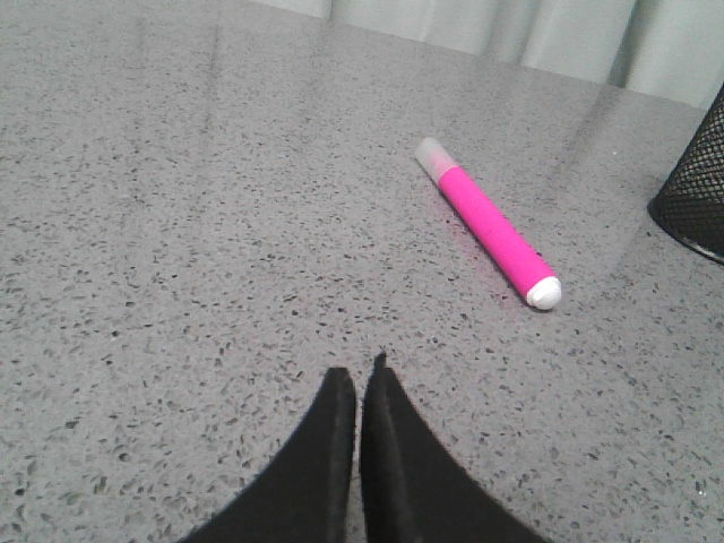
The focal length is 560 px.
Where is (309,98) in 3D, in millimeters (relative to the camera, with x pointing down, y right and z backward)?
(-100, -35, -371)

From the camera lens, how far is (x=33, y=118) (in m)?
0.27

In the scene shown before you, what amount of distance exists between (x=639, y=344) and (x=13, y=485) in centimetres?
21.7

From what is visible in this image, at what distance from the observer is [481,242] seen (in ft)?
0.86

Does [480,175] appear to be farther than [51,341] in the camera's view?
Yes

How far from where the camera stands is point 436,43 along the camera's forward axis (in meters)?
0.55

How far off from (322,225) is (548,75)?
1.291ft

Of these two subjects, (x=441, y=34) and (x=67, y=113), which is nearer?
(x=67, y=113)

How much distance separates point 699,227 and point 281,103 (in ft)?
0.83

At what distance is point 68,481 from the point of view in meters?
0.14

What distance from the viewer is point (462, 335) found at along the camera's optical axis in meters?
0.21

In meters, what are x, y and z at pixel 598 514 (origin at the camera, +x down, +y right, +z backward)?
(0.075, 0.066, -0.158)

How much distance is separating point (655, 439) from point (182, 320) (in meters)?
0.16

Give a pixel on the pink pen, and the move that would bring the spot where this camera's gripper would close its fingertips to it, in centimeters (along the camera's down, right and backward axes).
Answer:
[488,223], offset (-4.5, 5.9, -14.3)

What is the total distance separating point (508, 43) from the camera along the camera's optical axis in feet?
1.85

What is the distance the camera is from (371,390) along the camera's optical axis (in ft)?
0.33

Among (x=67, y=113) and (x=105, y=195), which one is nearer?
(x=105, y=195)

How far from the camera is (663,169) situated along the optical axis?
1.323ft
